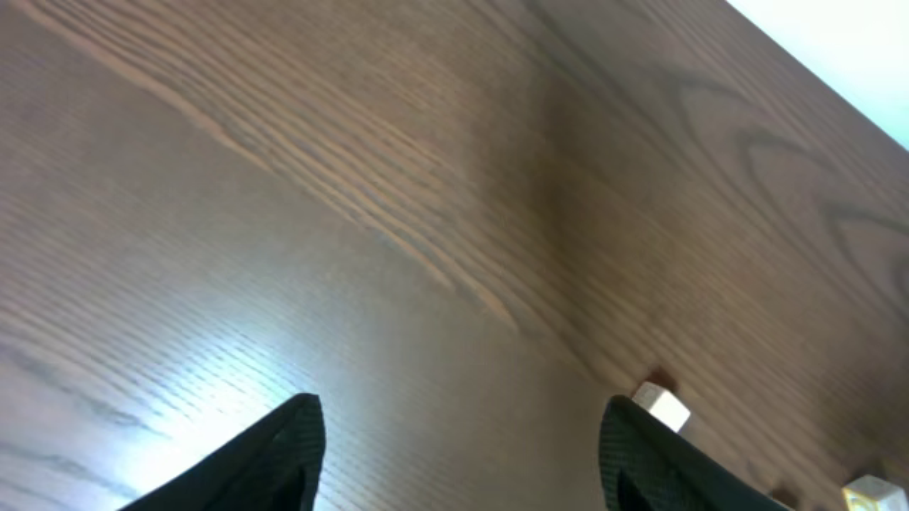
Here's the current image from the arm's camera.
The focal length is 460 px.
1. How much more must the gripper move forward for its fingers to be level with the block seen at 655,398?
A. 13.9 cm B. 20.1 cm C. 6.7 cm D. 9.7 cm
B.
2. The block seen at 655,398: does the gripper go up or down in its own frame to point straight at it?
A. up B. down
B.
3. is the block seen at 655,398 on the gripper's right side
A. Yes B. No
A.
